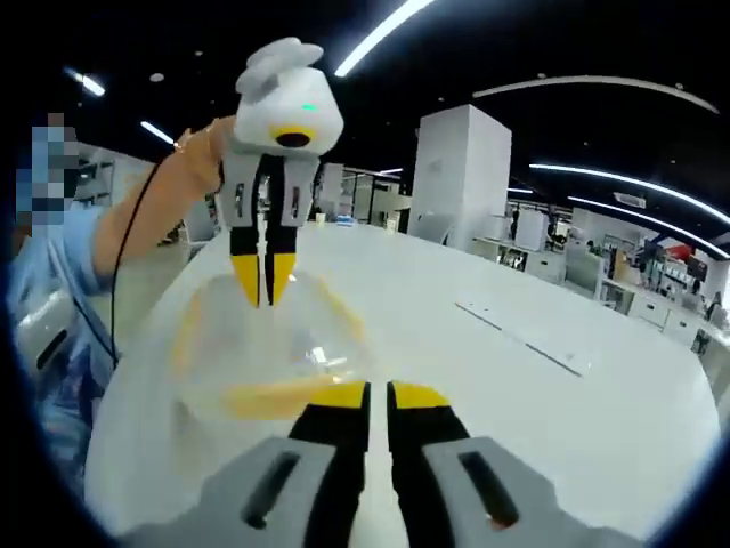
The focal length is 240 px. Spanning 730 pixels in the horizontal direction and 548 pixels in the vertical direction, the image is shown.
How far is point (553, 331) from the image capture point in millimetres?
382

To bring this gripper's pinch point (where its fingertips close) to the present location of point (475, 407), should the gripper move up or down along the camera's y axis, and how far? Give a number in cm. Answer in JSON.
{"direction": "down", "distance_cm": 7.8}

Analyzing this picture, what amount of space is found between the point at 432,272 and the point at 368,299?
325 millimetres

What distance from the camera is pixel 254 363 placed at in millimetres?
227

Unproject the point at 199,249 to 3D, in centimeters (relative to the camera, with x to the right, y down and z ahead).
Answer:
(-104.0, -15.9, 109.6)

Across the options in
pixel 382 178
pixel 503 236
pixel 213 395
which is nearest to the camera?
pixel 213 395

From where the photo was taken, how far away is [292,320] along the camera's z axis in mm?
335

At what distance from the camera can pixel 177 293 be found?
335 millimetres

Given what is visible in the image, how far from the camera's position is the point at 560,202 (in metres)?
4.52

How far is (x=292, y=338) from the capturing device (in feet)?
0.95

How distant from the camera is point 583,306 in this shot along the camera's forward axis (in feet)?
1.85

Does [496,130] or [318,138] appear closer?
[318,138]

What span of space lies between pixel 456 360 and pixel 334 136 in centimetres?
28.2

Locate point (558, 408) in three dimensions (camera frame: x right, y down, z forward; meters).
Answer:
(0.208, 0.152, 0.188)

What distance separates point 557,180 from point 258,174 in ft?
19.54

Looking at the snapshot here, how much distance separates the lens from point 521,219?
7.163ft

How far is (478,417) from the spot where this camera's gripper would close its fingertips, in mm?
134

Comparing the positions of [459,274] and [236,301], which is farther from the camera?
[459,274]

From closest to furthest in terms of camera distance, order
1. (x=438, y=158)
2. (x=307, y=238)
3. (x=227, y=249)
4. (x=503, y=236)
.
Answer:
1. (x=227, y=249)
2. (x=307, y=238)
3. (x=503, y=236)
4. (x=438, y=158)

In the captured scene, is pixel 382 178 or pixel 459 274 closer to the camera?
pixel 459 274

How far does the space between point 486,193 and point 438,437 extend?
11.361 feet

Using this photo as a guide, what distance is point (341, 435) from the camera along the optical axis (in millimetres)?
65

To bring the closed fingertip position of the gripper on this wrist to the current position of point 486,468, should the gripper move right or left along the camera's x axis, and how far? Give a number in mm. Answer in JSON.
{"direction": "right", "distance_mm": 17}

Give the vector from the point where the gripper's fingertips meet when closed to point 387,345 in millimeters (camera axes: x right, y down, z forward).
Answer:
(0, 35, 181)

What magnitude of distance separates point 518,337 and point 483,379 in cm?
15.9

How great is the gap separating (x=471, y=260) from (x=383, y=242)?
1.396 feet

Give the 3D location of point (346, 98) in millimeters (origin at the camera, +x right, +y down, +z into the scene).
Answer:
(-516, -2804, 2993)
